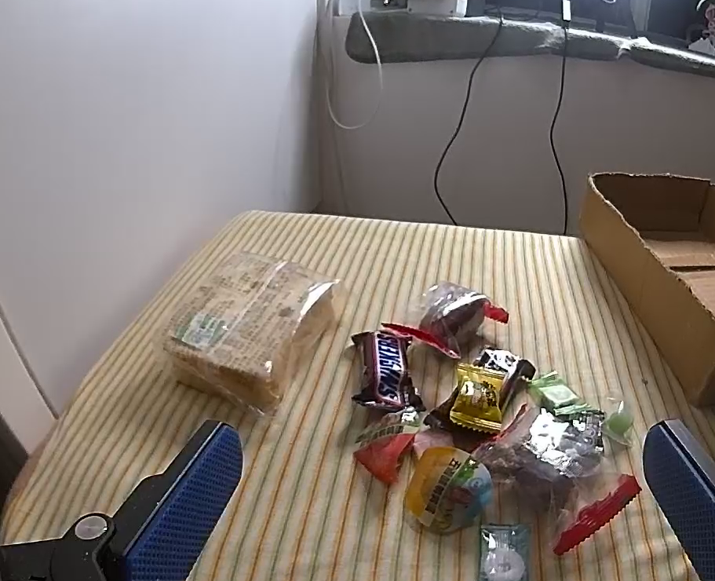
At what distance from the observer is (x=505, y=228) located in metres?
0.764

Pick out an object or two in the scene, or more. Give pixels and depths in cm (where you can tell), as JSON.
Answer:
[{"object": "yellow packet", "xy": [479, 394], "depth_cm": 24.4}, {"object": "round capsule", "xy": [447, 487], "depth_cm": 20.8}, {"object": "clear mint wrapper", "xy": [505, 564]}]

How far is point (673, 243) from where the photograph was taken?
411 mm

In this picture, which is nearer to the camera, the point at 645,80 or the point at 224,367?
the point at 224,367

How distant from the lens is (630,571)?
170 millimetres

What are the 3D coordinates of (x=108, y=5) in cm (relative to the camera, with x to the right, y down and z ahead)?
(-19.7, -20.6, 27.9)

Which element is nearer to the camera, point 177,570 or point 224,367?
point 177,570

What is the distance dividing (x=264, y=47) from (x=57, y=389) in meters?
0.450

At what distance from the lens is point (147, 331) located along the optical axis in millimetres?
346

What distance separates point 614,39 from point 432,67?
27.9cm

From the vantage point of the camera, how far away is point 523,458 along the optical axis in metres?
0.204

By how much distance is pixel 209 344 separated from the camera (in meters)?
0.278

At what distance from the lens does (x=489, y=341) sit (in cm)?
32.2

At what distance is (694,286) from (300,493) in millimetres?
365

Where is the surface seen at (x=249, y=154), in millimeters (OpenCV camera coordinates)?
(-135, -162, 558)

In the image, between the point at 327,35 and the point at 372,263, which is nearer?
the point at 372,263

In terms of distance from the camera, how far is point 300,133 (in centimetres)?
69.7

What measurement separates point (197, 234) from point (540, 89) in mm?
516
